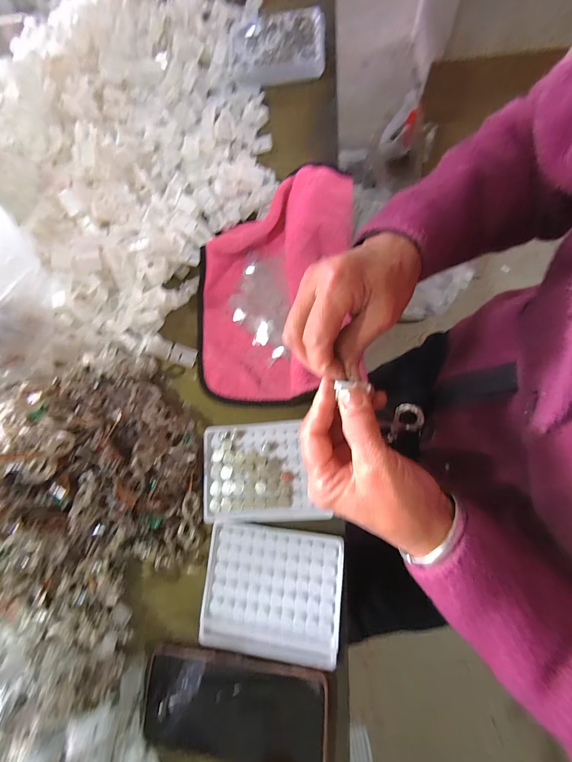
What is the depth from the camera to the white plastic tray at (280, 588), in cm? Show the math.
Opposite edges: (204, 587), (341, 607)
True size parallel to the image plane ≈ 13.1 cm
Size in pixels = √((341 − 204)² + (607 − 587)²) = 138 px
Focal length ≈ 310 px
Depth = focal length × true size / size in pixels = 310 × 13.1 / 138 = 29.4 cm
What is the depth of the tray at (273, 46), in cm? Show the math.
Opposite edges: (232, 47), (325, 47)
True size parallel to the image plane ≈ 13.7 cm
Size in pixels = 325 − 232 = 93 px
Depth = focal length × true size / size in pixels = 310 × 13.7 / 93 = 45.7 cm
